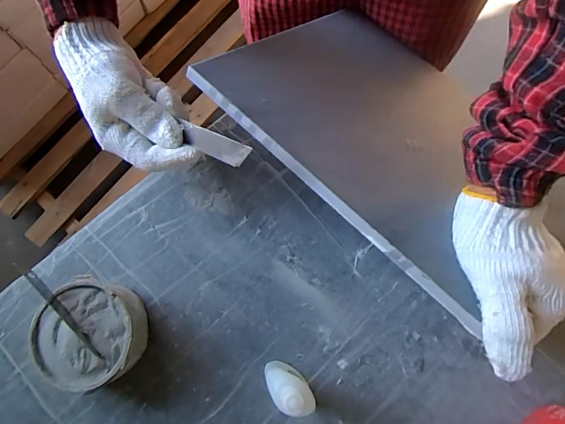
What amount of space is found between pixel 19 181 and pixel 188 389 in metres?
0.955

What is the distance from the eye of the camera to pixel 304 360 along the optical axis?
322 millimetres

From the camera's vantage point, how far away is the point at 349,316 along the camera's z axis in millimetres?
332

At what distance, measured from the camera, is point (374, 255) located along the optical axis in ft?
1.131

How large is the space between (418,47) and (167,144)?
0.348 meters

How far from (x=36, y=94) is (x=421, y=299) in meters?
1.069

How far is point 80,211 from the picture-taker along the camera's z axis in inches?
36.61

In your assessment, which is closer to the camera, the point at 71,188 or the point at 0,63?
the point at 0,63

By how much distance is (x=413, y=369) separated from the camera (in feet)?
1.058

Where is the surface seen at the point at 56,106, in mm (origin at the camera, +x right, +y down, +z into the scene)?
(-644, -301, 993)

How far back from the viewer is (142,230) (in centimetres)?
34.5

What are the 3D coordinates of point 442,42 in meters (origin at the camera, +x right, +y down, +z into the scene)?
(0.190, -0.203, 0.467)

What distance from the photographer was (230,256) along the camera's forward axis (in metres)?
0.341

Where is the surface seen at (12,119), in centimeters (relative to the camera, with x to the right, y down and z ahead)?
(-76.7, -26.2, 97.7)

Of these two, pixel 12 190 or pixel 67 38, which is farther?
pixel 12 190

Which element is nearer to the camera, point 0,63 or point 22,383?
point 22,383

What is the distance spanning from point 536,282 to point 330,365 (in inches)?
6.40

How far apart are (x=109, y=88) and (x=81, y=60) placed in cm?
3.4

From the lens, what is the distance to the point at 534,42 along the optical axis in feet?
0.772

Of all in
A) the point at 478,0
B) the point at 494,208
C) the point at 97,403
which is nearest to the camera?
the point at 494,208

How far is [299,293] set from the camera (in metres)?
0.335

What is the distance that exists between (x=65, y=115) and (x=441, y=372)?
1.099m

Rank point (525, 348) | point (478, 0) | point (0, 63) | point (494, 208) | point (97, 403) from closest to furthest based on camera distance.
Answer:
point (525, 348), point (494, 208), point (97, 403), point (478, 0), point (0, 63)
